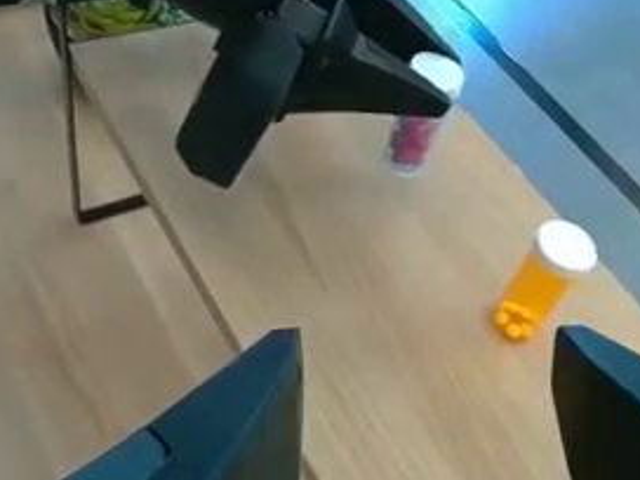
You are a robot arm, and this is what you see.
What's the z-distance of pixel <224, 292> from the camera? 34.3 cm.
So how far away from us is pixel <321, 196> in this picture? 39.1 cm.
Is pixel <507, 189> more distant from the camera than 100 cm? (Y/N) N.
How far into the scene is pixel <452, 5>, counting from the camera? 240.6 cm.
